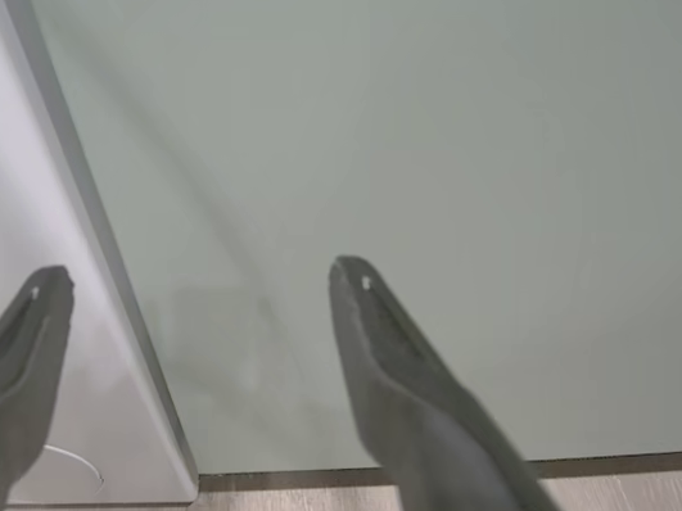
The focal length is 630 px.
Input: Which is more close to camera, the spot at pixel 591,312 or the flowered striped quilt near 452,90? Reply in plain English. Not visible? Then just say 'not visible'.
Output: not visible
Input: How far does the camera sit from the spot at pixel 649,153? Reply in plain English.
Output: From where the picture was taken, the spot at pixel 649,153 is about 24.6 centimeters away.
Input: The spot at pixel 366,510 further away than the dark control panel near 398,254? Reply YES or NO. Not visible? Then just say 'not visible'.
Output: not visible
